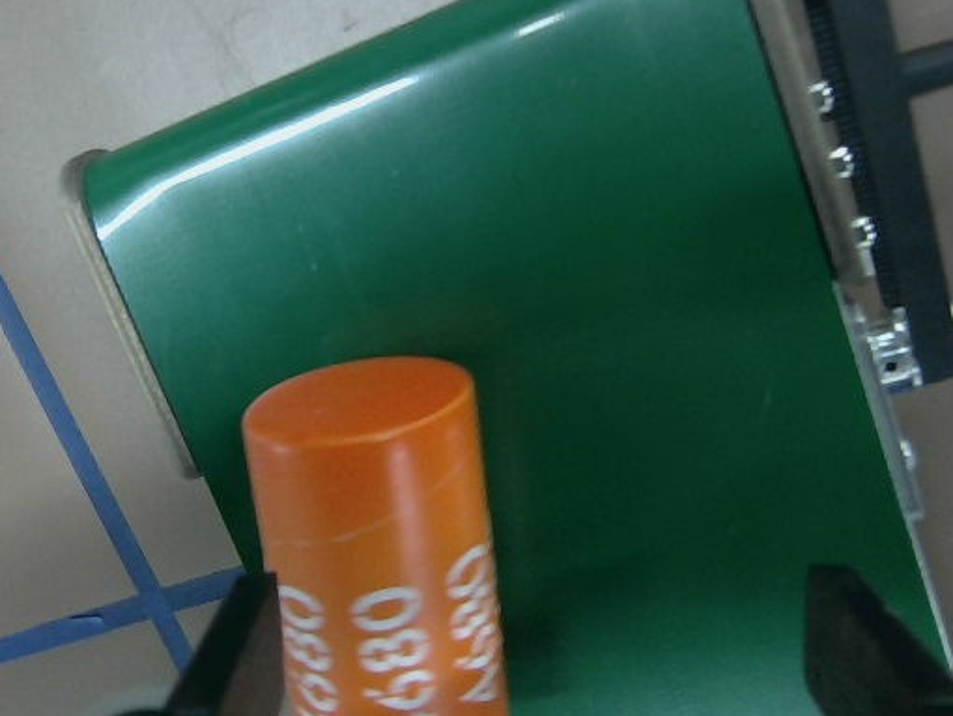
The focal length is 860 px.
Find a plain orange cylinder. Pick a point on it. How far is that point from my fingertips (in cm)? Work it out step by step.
Where the fingertips would meet: pixel (535, 588), depth ≈ 16.0 cm
Plain orange cylinder: pixel (365, 470), depth ≈ 16.3 cm
Forward = object depth - fingertip depth = 16.3 - 16.0 = 0.3 cm
Right of the fingertips ≈ -3.2 cm
Down from the fingertips ≈ -2.1 cm
Total distance = √(forward² + right² + down²) = √(0.3² + (-3.2)² + (-2.1)²) = 3.8 cm
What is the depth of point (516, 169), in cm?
18.7
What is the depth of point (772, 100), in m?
0.17
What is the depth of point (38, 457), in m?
0.32
